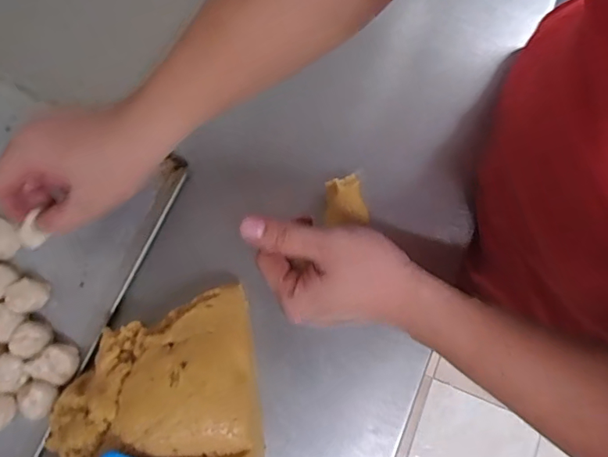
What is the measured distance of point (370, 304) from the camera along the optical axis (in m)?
0.316

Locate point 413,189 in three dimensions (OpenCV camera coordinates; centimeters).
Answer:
(11.2, -4.0, 48.7)

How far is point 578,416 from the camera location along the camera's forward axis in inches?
10.61

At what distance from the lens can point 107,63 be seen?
0.504 metres

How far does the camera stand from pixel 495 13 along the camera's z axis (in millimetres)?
518

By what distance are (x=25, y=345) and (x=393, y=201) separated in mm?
358

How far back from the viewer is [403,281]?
31.6 centimetres

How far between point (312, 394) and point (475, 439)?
977 millimetres

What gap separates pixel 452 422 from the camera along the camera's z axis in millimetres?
1221

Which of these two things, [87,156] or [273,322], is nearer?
[87,156]

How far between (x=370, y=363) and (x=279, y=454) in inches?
4.34

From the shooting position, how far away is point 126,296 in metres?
0.431

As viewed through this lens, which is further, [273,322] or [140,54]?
[140,54]

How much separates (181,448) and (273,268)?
146mm

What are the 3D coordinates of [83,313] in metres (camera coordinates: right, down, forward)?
(-0.198, 0.076, 0.427)

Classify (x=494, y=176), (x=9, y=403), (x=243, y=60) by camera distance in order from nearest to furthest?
(x=243, y=60) → (x=9, y=403) → (x=494, y=176)

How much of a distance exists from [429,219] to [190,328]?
25.0cm

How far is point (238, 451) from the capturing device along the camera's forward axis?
0.353 metres

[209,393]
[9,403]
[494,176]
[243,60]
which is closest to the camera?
[243,60]

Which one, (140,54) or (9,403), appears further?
(140,54)

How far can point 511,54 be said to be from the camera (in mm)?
508

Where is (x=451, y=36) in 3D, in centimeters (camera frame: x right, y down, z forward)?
(15.8, -20.6, 51.2)

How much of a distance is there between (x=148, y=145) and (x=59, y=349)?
192mm
